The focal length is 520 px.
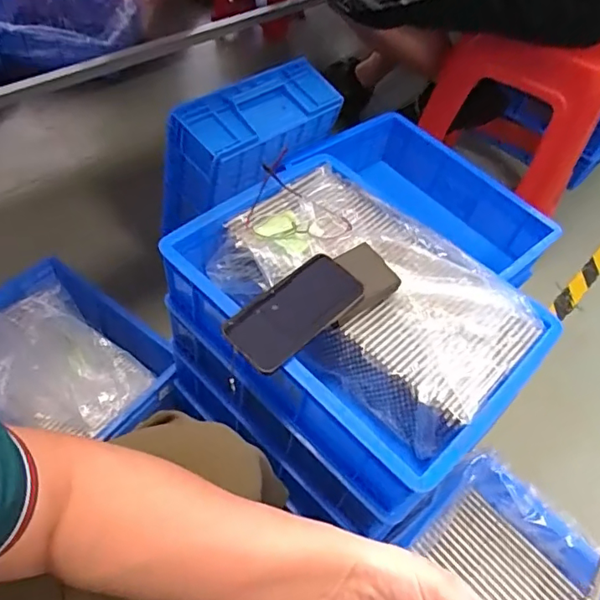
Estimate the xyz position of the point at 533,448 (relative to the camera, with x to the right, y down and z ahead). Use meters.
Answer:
(0.437, 0.279, 0.980)

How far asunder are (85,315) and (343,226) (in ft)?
1.587

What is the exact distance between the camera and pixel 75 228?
1.273m

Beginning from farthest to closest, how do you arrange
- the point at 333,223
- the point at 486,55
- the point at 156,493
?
the point at 486,55 → the point at 333,223 → the point at 156,493

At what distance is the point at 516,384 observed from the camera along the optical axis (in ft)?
1.923

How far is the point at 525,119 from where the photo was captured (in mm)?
1413

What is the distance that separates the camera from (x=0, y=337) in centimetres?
68.4

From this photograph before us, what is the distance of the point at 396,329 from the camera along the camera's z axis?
2.037 ft

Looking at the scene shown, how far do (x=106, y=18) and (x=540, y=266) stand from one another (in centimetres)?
142.4

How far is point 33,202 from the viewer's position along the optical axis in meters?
1.242

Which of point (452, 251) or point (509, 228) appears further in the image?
point (509, 228)

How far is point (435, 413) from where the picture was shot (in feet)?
1.841

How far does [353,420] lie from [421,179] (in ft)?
2.163

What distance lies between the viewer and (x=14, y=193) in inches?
48.54

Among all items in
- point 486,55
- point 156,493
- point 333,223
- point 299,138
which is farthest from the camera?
point 486,55

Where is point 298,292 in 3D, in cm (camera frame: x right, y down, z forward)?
(-0.1, -0.8, 58.3)

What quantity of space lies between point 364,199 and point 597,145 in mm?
1012

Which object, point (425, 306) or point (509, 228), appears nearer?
point (425, 306)

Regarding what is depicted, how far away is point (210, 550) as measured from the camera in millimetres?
326

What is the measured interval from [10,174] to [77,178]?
0.468 ft

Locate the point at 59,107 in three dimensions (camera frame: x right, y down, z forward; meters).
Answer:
(-0.567, -0.453, 1.247)

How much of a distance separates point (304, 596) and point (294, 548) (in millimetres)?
29
